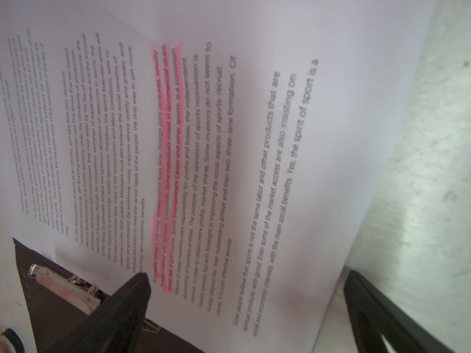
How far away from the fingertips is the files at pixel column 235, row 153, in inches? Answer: 2.4 in
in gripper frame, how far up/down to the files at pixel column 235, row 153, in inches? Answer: 2.0 in up
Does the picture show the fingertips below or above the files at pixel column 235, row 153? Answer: below
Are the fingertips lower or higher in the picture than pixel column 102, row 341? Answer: higher
